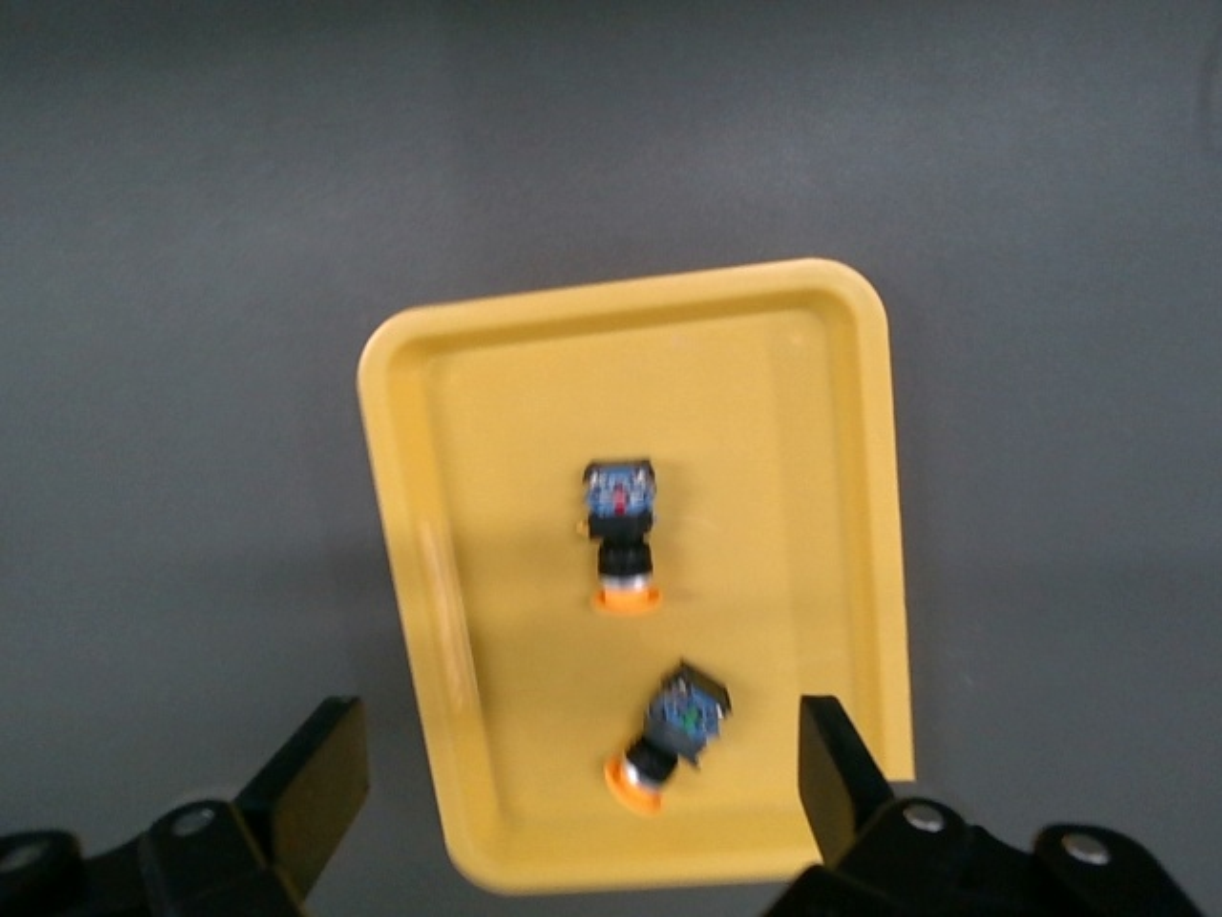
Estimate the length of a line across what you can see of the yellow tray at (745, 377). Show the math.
Actual size ≈ 26.3 cm
Opposite edges: (402, 615), (900, 555)
Size in pixels = √((900 - 402)² + (615 - 555)²) = 502 px
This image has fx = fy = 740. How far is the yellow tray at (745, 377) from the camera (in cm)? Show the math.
Distance from the camera = focal length × actual size / size in pixels = 740 × 26.3 / 502 = 38.8 cm
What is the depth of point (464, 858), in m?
0.424
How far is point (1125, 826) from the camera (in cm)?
42.1
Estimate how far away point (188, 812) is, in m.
0.106
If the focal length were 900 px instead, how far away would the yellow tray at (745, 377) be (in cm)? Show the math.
Distance from the camera = focal length × actual size / size in pixels = 900 × 26.3 / 502 = 47.2 cm
